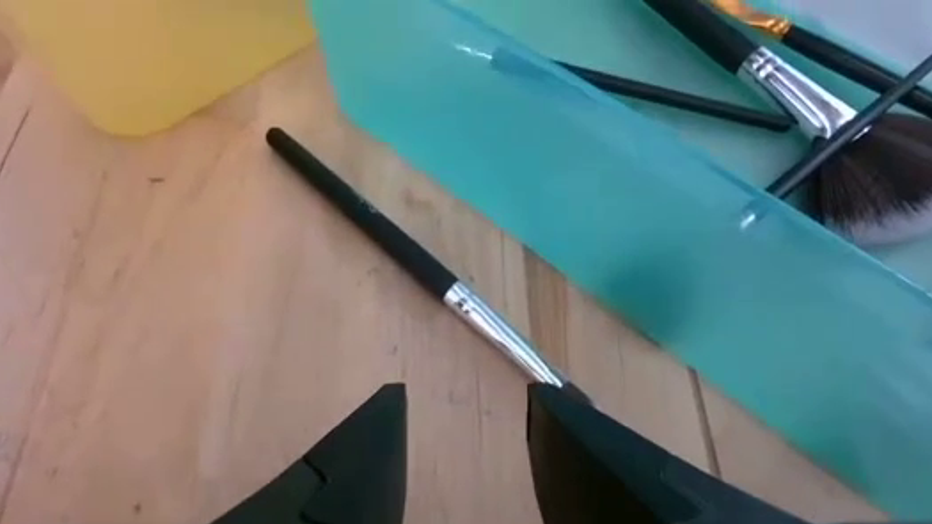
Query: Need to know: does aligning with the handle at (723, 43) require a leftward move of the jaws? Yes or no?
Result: No
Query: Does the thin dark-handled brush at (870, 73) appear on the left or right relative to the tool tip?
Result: right
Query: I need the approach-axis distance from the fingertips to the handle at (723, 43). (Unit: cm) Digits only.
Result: 13.2
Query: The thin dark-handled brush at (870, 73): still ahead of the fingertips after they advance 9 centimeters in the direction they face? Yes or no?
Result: Yes
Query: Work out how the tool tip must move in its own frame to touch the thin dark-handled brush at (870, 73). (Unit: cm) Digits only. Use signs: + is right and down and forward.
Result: [14.5, -6.4, 12.2]
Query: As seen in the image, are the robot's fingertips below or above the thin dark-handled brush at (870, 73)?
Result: Below
